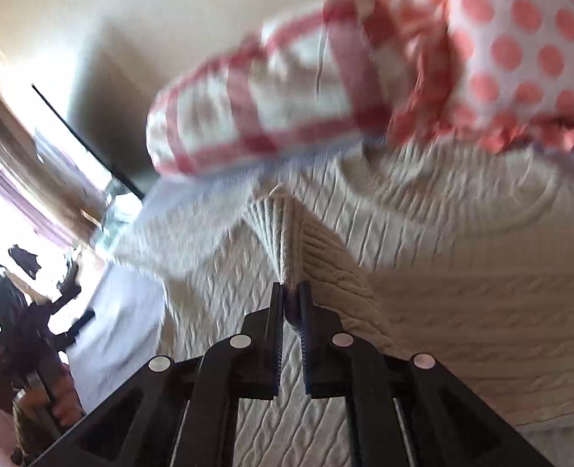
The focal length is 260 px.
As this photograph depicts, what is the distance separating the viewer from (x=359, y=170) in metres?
0.249

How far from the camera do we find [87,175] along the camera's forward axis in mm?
2105

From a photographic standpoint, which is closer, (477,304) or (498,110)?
(477,304)

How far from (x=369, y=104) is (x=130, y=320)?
1.316 ft

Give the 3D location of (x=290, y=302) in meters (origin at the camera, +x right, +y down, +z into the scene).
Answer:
(0.002, 0.030, 0.111)

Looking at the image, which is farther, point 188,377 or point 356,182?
point 356,182

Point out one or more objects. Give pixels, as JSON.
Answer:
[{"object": "beige cable-knit sweater", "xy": [441, 271]}]

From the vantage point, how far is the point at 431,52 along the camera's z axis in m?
0.165

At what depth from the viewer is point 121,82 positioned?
0.530 m

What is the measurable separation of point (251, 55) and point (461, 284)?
0.313m

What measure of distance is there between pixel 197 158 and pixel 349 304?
0.304 meters

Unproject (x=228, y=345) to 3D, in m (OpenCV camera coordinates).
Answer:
(-0.018, 0.035, 0.075)

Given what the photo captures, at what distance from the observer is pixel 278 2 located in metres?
0.266

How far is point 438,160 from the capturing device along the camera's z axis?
0.208 m

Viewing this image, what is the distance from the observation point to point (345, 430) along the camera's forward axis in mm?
133

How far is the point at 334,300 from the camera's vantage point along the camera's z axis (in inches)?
5.09

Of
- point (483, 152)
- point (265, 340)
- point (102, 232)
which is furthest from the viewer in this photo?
point (102, 232)

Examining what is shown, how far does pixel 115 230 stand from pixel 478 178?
1.689 m
